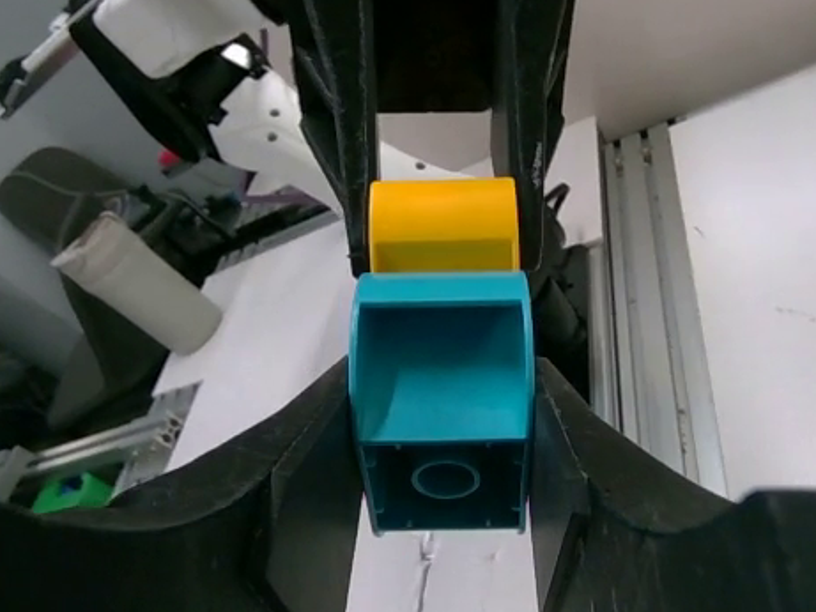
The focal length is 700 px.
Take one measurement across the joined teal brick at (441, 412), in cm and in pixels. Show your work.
Actual size ≈ 5.1 cm
Opposite edges: (441, 273), (441, 529)
Size in the image = 529 - 273 = 256 px
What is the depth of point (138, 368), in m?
1.71
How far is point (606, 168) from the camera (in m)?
0.71
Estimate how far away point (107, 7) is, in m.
0.42
